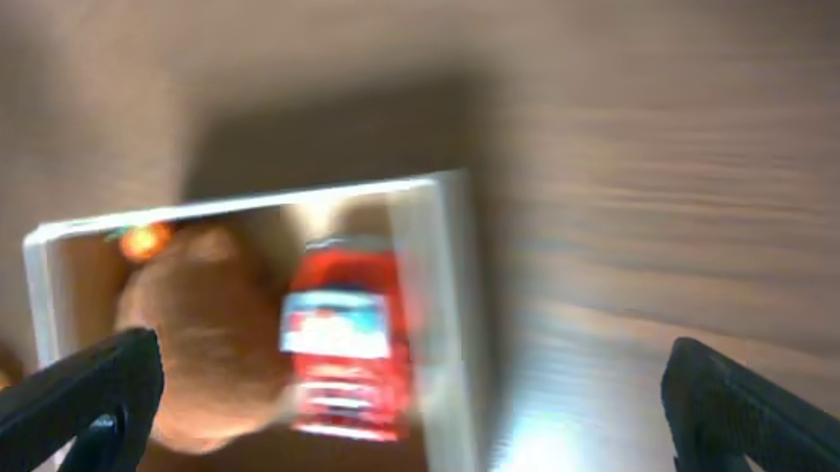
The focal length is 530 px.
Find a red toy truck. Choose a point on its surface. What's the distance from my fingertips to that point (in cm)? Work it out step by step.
Where the fingertips would meet: at (403, 376), depth ≈ 9.5 cm
Red toy truck: at (342, 333), depth ≈ 23.9 cm
Forward = object depth − fingertip depth = 23.9 − 9.5 = 14.4 cm
Right of the fingertips ≈ -2.8 cm
Down from the fingertips ≈ 3.4 cm
Total distance = √(forward² + right² + down²) = √(14.4² + (-2.8)² + 3.4²) = 15.1 cm
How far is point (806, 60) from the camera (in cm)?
25.3
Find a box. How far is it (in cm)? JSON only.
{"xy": [415, 207], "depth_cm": 29.6}
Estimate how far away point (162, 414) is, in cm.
24.4
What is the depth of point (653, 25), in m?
0.27
